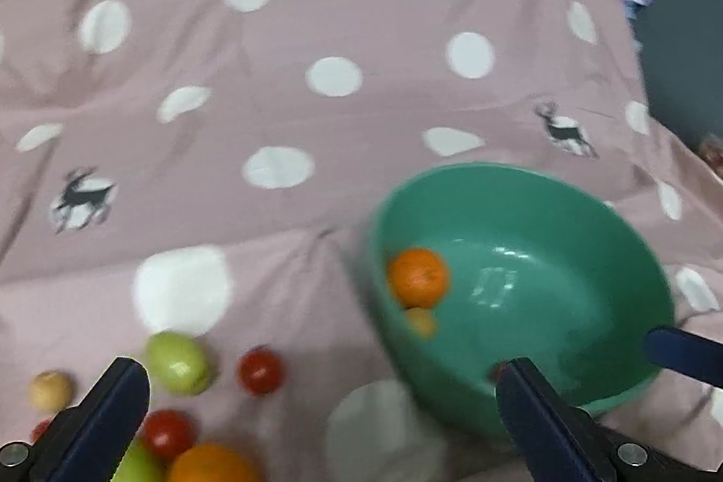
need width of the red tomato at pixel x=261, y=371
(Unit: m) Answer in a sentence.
To fit around the red tomato at pixel x=261, y=371, the fingers should spread 0.029 m.

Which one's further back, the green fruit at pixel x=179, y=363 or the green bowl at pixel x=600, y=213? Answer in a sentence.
In this photo, of the green fruit at pixel x=179, y=363 and the green bowl at pixel x=600, y=213, the more distant one is the green bowl.

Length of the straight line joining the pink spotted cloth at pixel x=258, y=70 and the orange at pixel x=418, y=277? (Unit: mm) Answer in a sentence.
The direct distance between the pink spotted cloth at pixel x=258, y=70 and the orange at pixel x=418, y=277 works out to 384 mm.

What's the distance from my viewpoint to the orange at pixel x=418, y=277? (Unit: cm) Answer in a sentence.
The orange at pixel x=418, y=277 appears at a camera distance of 28.5 cm.

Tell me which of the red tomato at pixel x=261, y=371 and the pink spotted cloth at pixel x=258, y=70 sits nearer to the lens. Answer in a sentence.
Looking at the red tomato at pixel x=261, y=371 and the pink spotted cloth at pixel x=258, y=70, what sits nearer the lens is the red tomato.

